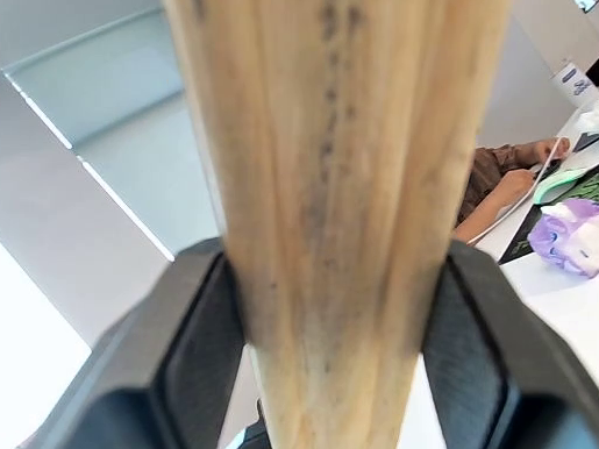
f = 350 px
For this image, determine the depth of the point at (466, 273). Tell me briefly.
The distance from the camera to the point at (466, 273) is 6.9 centimetres.

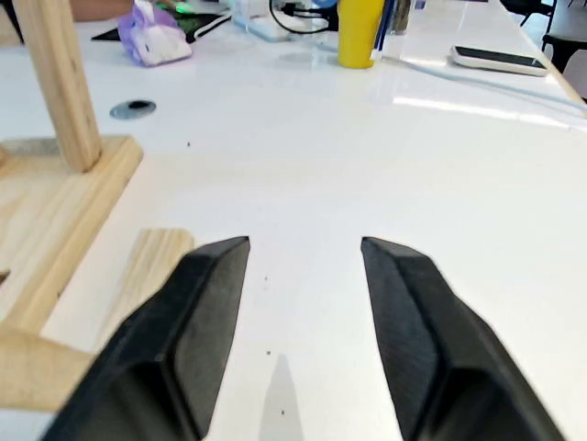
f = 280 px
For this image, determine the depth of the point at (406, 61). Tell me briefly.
The distance from the camera to the point at (406, 61) is 52.3 centimetres.

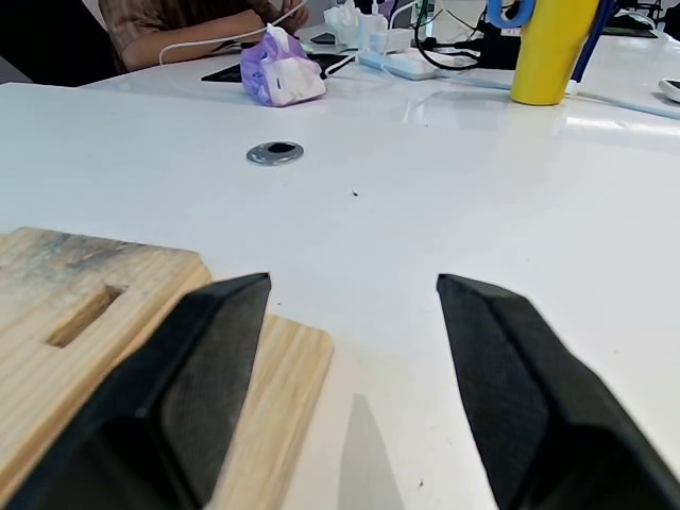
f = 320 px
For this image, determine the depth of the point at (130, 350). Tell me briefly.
The distance from the camera to the point at (130, 350) is 13.9 centimetres.

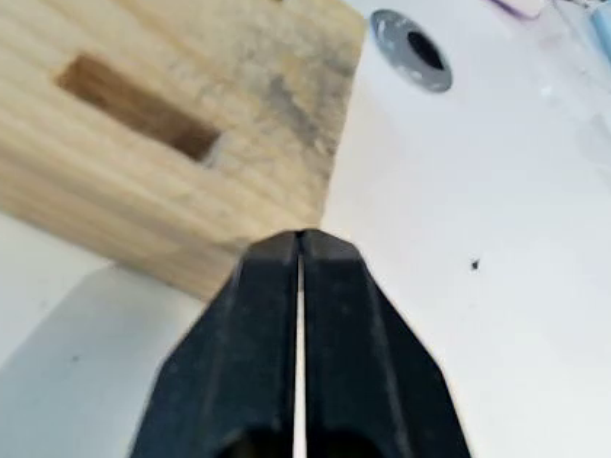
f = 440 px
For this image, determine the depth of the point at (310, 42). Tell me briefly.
The distance from the camera to the point at (310, 42) is 15.0 centimetres.

